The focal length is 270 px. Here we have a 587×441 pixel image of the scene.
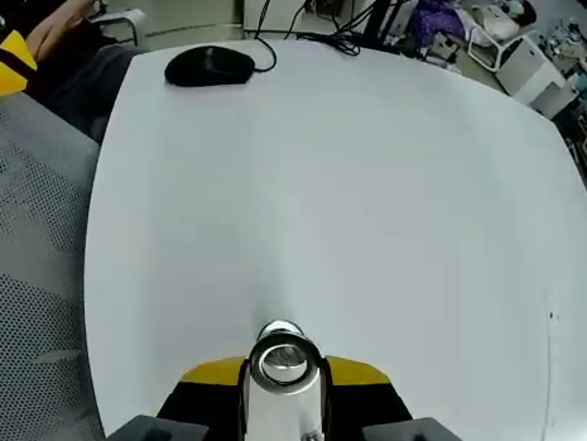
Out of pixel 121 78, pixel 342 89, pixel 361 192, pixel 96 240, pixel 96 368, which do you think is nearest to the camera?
pixel 96 368

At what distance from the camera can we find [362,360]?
19.6cm

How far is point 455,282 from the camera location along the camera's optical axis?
23.8 cm

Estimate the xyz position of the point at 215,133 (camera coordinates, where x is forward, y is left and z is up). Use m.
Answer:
(0.259, 0.080, 0.092)

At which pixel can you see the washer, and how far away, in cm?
(283, 359), 12.5 cm

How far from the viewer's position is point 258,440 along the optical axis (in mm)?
157

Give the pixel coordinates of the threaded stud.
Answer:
(280, 329)

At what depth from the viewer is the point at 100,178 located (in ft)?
0.721

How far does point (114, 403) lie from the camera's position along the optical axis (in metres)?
0.145

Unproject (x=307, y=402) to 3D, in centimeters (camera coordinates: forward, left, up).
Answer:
(17.6, -1.3, -14.4)

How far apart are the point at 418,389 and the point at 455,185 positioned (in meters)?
0.238

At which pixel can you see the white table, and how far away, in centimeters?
(360,168), 26.8 centimeters

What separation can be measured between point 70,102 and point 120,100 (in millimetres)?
496

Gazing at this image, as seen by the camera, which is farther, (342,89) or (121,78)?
(121,78)

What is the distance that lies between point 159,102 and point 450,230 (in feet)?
1.193

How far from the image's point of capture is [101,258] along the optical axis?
192mm

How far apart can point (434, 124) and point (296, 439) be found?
0.407 metres

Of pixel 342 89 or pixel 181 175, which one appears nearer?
pixel 181 175

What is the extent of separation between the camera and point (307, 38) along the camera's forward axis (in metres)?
0.369

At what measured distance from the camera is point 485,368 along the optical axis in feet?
0.679
